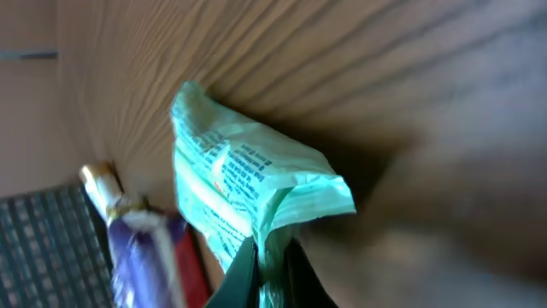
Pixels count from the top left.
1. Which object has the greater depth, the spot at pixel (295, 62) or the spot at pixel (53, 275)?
spot at pixel (53, 275)
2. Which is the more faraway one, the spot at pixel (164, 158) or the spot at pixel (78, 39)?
spot at pixel (78, 39)
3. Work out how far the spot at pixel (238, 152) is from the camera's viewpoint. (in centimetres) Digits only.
10.6
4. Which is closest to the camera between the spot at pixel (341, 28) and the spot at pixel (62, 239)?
spot at pixel (341, 28)
